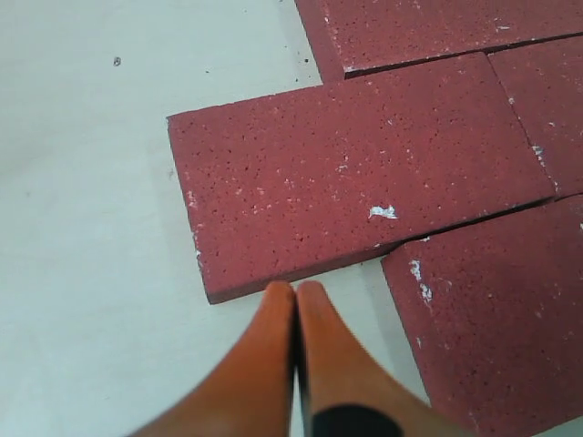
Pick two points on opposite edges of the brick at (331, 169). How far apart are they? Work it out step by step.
True size ≈ 23.4 cm
Edge pixels: (188, 211), (515, 117)
Size in the image = √((515 − 188)² + (211 − 117)²) = 340 px
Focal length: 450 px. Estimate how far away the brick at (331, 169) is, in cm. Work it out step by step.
Depth = focal length × true size ÷ size in the image = 450 × 23.4 ÷ 340 = 31.0 cm
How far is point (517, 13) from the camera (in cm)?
35.2
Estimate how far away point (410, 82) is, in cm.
31.9
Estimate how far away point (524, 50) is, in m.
0.34
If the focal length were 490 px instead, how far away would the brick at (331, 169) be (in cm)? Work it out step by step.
Depth = focal length × true size ÷ size in the image = 490 × 23.4 ÷ 340 = 33.7 cm
